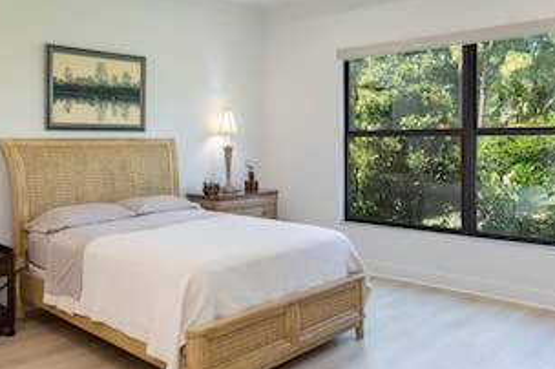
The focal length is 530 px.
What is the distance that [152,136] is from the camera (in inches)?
192

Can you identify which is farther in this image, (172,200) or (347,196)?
(347,196)

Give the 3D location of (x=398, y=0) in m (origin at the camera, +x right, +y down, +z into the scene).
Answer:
(1.10, -1.72, 5.03)

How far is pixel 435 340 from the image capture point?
12.3ft

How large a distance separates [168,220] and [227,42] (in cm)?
240

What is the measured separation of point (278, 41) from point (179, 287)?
393cm

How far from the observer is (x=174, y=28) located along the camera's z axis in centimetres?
500

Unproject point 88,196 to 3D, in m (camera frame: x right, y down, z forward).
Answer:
(-1.54, 0.09, 4.20)

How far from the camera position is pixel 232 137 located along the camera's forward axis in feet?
18.8

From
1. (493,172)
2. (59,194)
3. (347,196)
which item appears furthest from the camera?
(347,196)

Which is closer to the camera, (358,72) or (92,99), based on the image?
(92,99)

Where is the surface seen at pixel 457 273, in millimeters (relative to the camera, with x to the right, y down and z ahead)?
(1539, 757, 4942)

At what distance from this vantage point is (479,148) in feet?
15.9

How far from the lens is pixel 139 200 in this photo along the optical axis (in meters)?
4.30

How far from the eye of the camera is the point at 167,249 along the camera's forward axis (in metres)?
3.00

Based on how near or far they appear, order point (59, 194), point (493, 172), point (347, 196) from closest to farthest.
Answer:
point (59, 194)
point (493, 172)
point (347, 196)

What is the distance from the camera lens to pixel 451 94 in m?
4.95

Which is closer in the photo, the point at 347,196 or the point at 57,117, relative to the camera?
the point at 57,117

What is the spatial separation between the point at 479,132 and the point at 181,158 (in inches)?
106

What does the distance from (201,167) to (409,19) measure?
2428mm

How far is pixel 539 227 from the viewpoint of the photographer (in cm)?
463

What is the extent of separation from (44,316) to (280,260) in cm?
201

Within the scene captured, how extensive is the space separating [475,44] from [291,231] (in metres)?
2.45
